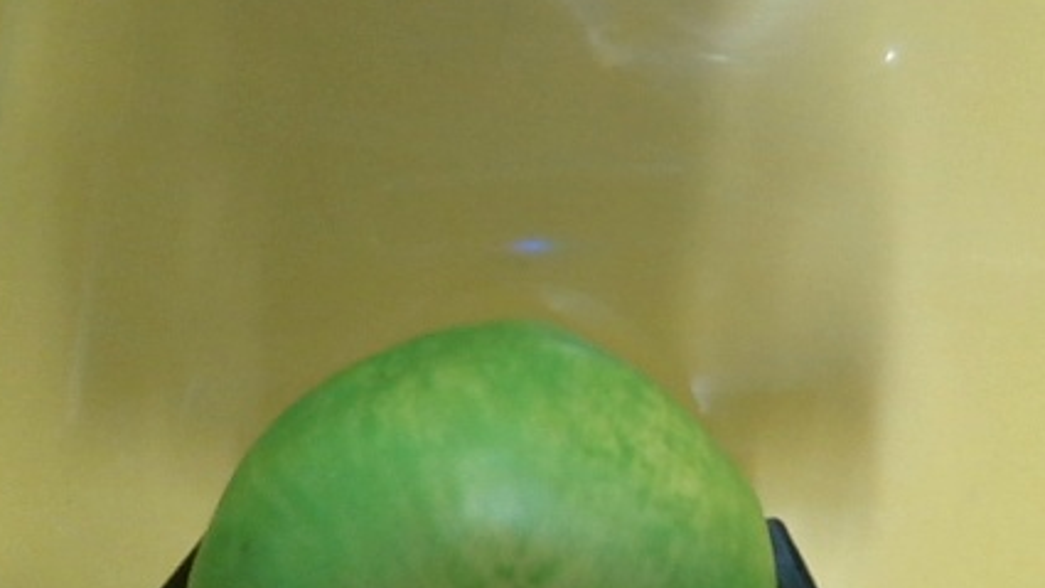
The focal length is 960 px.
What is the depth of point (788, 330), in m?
0.167
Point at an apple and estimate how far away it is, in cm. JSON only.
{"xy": [485, 569], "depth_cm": 10.0}
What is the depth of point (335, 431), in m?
0.111
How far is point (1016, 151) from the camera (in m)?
0.168
